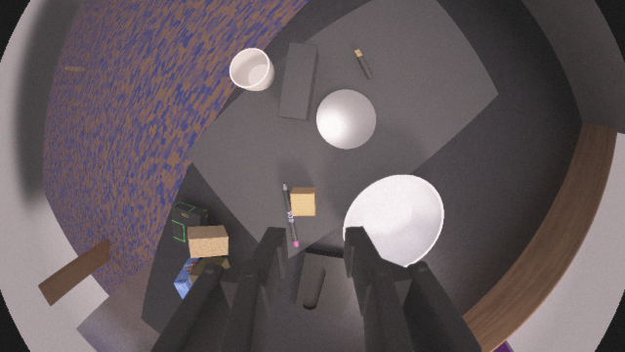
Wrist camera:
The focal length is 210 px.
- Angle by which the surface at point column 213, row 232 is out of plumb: 0°
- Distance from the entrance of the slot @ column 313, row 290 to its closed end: 0.009m
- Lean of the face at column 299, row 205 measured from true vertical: 90°
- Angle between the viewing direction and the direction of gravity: 13°
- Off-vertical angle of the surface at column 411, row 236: 46°
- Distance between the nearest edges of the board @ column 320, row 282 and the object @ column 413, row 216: 0.024m
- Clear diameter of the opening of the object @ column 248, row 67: 0.054m
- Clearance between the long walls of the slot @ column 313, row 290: 0.029m
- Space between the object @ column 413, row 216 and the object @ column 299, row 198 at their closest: 0.045m
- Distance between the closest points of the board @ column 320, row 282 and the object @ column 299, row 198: 0.080m
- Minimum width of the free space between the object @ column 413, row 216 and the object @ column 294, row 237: 0.088m
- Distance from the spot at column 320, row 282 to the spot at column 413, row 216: 0.216m
